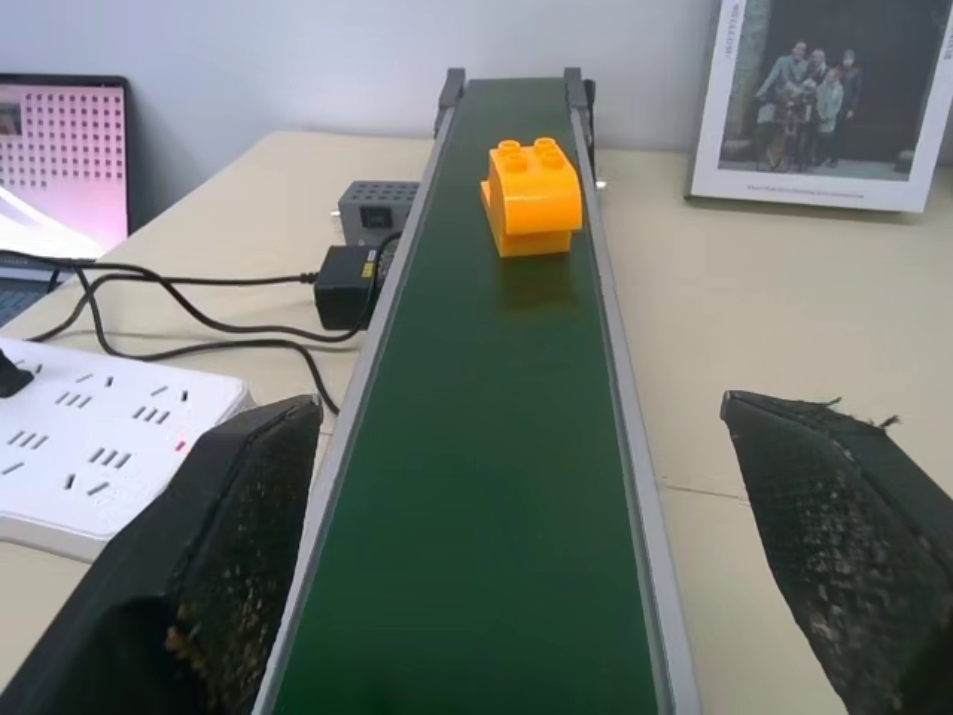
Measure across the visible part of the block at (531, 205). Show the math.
Real span ≈ 5.3 cm
Edges: (527, 144), (536, 255)
Apparent span = √((536 − 527)² + (255 − 144)²) = 111 px
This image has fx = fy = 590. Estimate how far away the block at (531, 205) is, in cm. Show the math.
Distance from the camera = focal length × real span / apparent span = 590 × 5.3 / 111 = 28.2 cm
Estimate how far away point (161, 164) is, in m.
0.757
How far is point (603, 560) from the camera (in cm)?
15.3
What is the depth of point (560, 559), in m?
0.153
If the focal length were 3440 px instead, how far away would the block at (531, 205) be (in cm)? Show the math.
Distance from the camera = focal length × real span / apparent span = 3440 × 5.3 / 111 = 164.3 cm
